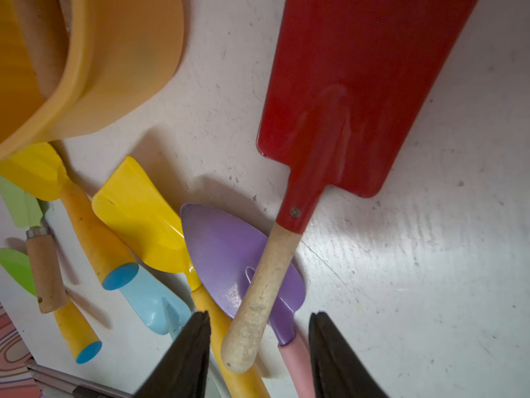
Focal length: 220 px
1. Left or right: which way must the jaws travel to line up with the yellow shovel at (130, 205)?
Pretty sure it's left.
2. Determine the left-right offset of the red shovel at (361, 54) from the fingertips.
For the red shovel at (361, 54): 4.1 cm to the right.
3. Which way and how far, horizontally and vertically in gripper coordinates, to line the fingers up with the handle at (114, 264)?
In the gripper's own frame, pointing the fingers straight at the handle at (114, 264) calls for a shift of 10.9 cm to the left and 2.3 cm down.
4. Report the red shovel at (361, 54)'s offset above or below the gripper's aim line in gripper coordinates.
The TCP, moving up or down in gripper coordinates to center on the red shovel at (361, 54), needs to go 9.7 cm up.
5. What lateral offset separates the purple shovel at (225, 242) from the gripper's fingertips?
Approximately 2.7 cm to the left.
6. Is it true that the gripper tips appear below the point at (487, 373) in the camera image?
No.
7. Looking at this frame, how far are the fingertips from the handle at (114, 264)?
I'd put it at 12.7 cm.
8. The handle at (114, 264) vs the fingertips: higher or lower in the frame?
In the frame, the handle at (114, 264) appears higher than the fingertips.
